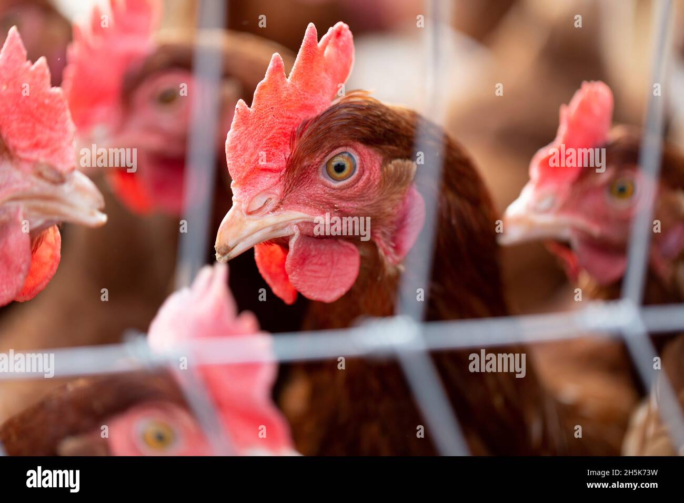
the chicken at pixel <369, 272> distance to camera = 36 centimetres
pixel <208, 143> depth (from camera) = 46 centimetres
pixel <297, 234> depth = 33 centimetres
